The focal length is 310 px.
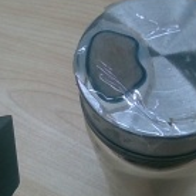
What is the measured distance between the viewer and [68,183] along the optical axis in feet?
0.589

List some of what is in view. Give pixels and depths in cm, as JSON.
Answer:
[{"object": "metal-capped jar", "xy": [162, 102], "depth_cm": 8.3}]

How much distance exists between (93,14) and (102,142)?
17.0 centimetres

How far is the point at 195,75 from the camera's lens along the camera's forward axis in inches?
3.37

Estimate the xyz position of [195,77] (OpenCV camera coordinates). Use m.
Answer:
(0.028, -0.006, 0.085)

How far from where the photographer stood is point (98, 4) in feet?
0.824

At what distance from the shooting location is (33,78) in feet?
0.728

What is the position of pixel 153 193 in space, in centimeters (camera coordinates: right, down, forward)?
(2.3, 4.0, 12.5)

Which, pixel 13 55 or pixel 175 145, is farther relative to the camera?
pixel 13 55

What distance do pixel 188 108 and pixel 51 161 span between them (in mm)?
124

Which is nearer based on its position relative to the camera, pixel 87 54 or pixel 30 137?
pixel 87 54

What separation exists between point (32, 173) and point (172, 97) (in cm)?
12.7

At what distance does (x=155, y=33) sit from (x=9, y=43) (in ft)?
0.564

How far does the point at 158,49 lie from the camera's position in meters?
0.091

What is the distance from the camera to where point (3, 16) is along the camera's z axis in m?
0.258

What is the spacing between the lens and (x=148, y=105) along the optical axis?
0.083 meters

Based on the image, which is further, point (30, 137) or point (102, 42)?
point (30, 137)

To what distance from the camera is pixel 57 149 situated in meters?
0.192
